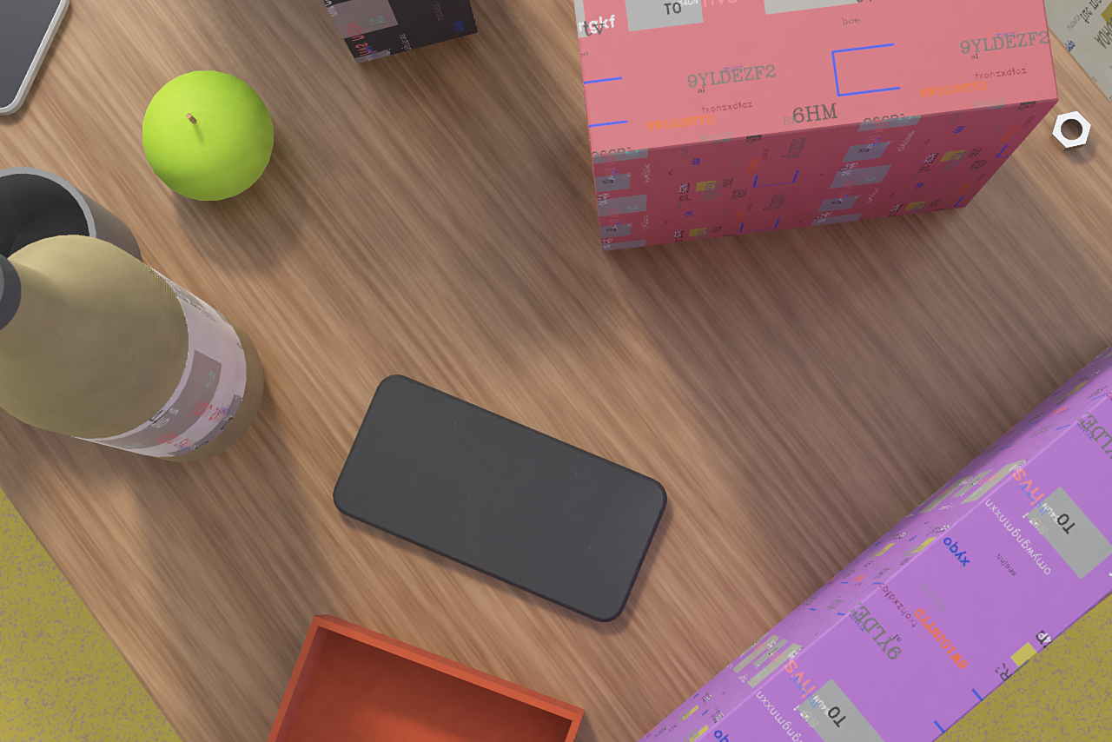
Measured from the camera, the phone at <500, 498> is 34 inches away.
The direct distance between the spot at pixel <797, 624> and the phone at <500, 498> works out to 6 inches.
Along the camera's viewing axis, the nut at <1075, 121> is 35 inches out.
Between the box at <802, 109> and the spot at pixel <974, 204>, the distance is 9 inches.
